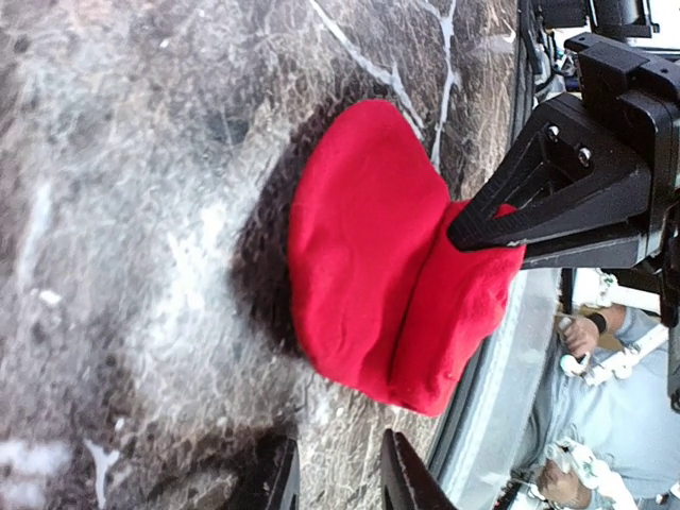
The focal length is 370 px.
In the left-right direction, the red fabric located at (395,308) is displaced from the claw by 0.7in right.
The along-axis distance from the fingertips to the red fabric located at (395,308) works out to 1.5in.
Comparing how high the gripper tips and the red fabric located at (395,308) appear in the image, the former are lower.
